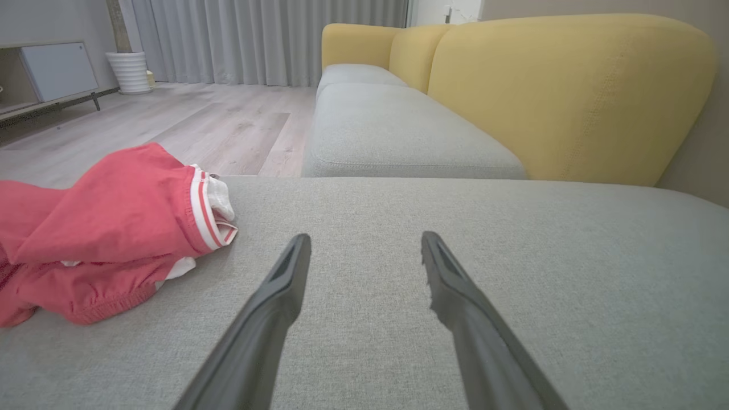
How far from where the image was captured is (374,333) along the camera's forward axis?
0.218 meters

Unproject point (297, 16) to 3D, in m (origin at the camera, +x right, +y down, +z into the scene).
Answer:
(-0.769, -2.299, 3.115)

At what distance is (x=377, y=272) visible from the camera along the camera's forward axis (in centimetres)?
27.0

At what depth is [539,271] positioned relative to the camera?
27.9 centimetres

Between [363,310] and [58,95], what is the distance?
104.75 inches

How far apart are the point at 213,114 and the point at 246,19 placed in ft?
5.685

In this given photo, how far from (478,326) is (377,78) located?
1.999 m

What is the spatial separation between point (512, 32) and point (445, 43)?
54.6cm

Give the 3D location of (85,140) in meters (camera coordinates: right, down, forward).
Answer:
(-1.620, -0.445, 1.542)

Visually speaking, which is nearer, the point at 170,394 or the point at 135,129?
the point at 170,394

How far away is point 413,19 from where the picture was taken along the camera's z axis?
2876 mm

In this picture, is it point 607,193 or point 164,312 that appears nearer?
point 164,312

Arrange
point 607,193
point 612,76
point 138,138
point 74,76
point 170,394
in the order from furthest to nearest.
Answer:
point 74,76
point 138,138
point 612,76
point 607,193
point 170,394

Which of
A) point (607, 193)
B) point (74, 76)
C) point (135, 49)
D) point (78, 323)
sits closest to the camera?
point (78, 323)

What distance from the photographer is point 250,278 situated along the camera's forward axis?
0.842ft

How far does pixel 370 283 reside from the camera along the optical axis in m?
0.258

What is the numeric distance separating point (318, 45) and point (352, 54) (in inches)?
39.84

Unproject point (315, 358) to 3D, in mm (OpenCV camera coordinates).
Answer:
(-35, 102, 200)

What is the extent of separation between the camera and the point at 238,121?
201.8 cm

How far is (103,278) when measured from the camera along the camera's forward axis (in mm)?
213

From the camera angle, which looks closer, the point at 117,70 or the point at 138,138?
the point at 138,138

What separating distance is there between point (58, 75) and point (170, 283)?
255.5 cm

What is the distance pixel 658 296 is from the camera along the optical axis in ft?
0.855
